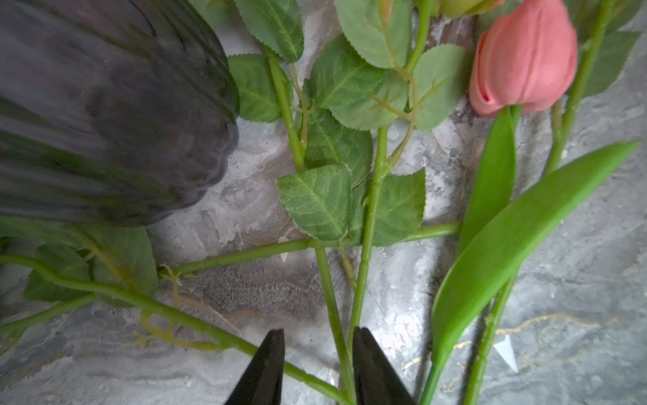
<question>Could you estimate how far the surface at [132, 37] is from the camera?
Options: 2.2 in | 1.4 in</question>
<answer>2.2 in</answer>
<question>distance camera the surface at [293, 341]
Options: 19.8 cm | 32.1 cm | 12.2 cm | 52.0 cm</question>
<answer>12.2 cm</answer>
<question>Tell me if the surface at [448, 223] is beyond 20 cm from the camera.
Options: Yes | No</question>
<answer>No</answer>
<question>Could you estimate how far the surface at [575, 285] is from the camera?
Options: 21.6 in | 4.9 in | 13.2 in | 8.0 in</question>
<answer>4.9 in</answer>
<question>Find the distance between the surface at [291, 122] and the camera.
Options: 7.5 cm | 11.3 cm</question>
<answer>11.3 cm</answer>
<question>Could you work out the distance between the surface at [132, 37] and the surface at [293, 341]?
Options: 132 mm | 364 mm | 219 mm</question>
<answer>132 mm</answer>
